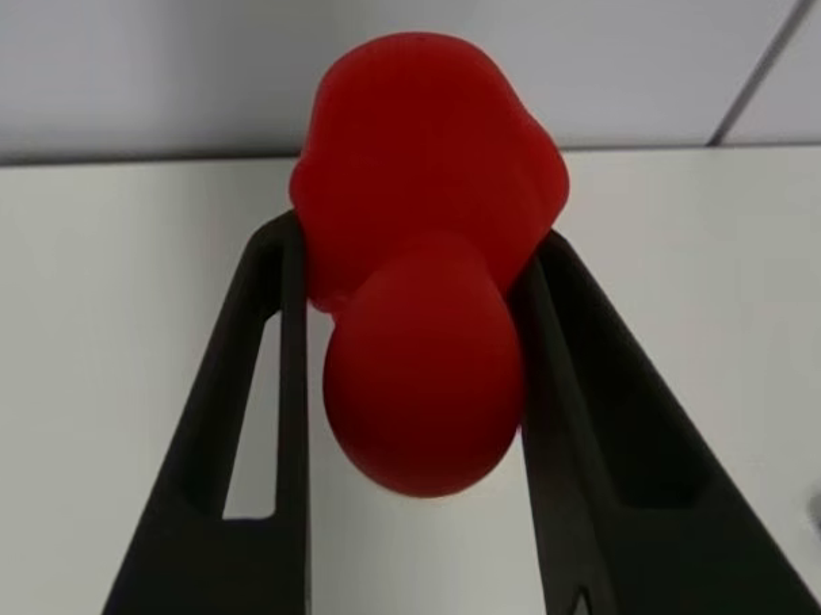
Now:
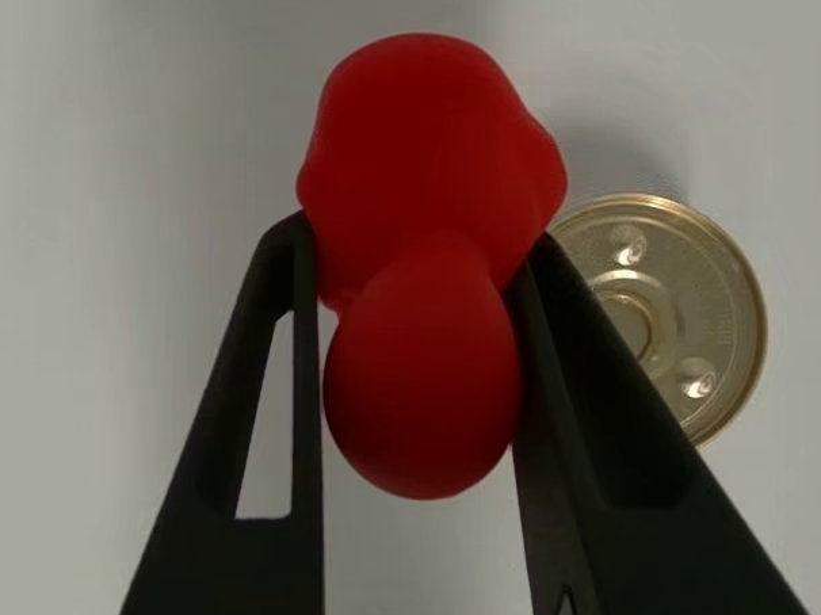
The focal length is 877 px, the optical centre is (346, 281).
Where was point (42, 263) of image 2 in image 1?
[63, 413]
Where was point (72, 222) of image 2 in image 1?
[83, 385]
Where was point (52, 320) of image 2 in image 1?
[69, 451]
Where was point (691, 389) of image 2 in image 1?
hidden
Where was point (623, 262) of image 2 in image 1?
hidden
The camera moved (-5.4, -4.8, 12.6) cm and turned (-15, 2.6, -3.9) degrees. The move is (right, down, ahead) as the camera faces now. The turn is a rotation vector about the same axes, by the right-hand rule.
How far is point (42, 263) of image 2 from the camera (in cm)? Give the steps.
In image 1: (63, 413)
Lens distortion: small
With the camera's turn undone = (63, 413) rotated by (15, -2.6, 3.9) degrees = (18, 161)
Shift in y = 161 - 263 = -102 px
Pixels from centre = 161 - 281 = -120 px
Depth = (focal length * move down - pixels from centre * move ahead) / shift = (877 * (-4.8) - (-120) * 12.6) / (-102) = (-4209.6 - (-1512)) / (-102) = -2697.6 / (-102) = 26.4 cm
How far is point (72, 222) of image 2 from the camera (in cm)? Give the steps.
In image 1: (83, 385)
Lens distortion: small
With the camera's turn undone = (83, 385) rotated by (15, -2.6, 3.9) degrees = (38, 134)
Shift in y = 134 - 222 = -88 px
Pixels from centre = 134 - 281 = -147 px
Depth = (focal length * move down - pixels from centre * move ahead) / shift = (877 * (-4.8) - (-147) * 12.6) / (-88) = (-4209.6 - (-1852.2)) / (-88) = -2357.4 / (-88) = 26.8 cm
